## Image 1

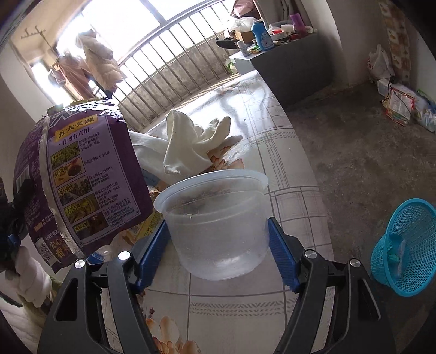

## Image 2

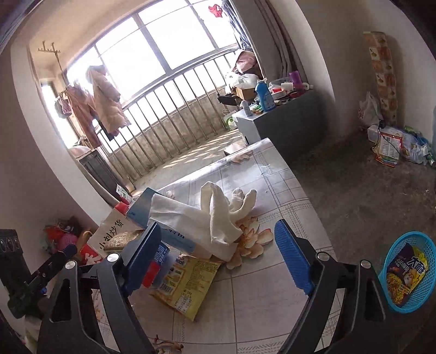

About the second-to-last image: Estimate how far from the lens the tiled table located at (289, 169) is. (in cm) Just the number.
17.9

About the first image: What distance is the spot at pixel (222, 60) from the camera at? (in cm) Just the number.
183.4

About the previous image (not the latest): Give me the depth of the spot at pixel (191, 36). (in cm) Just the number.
152.7

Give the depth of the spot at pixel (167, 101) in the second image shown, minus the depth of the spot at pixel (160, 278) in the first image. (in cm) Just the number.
188.6

